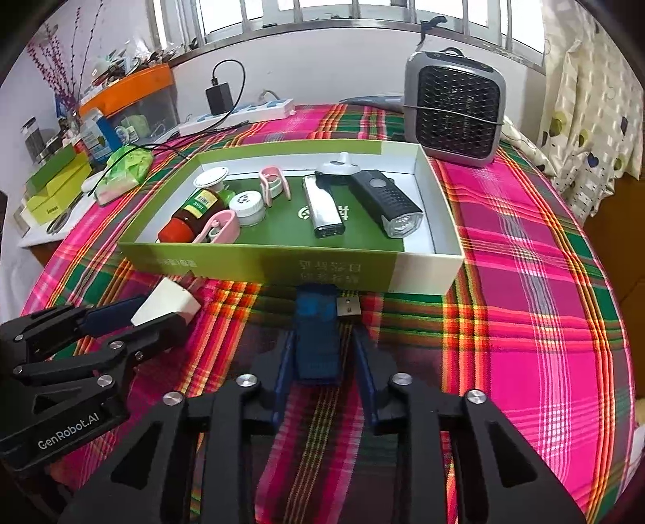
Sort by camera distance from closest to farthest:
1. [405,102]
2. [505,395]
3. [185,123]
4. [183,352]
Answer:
[505,395], [183,352], [405,102], [185,123]

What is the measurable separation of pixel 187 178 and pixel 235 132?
203 mm

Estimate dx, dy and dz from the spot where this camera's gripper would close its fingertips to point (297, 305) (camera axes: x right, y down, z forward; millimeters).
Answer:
(-14, -18, 0)

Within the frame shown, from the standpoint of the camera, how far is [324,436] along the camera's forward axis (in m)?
0.097

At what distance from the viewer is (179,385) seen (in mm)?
114

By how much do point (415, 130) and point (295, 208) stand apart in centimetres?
16.5

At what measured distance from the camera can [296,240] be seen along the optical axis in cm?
17.5

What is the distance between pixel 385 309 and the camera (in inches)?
5.36

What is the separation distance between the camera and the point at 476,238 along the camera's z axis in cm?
16.5

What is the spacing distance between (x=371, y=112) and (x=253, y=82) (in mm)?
353

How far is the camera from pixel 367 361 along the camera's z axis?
91 millimetres

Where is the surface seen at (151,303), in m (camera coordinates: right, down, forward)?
(-0.106, 0.021, 0.128)

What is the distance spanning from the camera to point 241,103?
54.2 cm

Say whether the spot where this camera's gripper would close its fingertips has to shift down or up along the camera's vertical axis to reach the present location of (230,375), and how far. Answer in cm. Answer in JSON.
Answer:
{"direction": "down", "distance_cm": 2.0}

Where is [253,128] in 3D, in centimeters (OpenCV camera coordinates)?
(-11.9, -24.9, 37.2)

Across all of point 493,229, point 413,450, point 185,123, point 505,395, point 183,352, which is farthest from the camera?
point 185,123

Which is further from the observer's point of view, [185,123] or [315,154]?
[185,123]

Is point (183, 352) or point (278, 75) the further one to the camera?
point (278, 75)

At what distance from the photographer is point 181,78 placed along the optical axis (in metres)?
0.466

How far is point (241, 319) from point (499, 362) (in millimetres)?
153

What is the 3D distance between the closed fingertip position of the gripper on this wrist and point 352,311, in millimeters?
22

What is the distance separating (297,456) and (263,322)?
7.6cm

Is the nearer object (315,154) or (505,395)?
(505,395)

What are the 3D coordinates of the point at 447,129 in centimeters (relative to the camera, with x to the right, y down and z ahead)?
(13.6, -15.2, 21.0)

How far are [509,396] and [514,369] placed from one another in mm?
16

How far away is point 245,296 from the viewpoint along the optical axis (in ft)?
0.493

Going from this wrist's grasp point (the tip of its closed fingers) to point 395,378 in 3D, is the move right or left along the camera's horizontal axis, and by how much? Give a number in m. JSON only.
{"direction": "right", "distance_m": 0.025}
